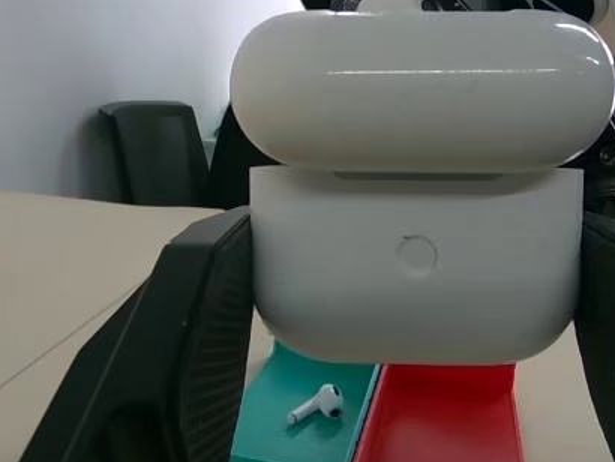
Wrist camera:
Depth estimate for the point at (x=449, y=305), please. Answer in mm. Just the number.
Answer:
85
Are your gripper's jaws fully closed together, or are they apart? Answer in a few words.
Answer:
Apart, around a white case
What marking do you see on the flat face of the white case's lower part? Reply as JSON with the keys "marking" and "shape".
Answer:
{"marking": "faint outline", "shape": "circle"}
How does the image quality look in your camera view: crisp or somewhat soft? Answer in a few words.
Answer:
Somewhat soft and slightly grainy
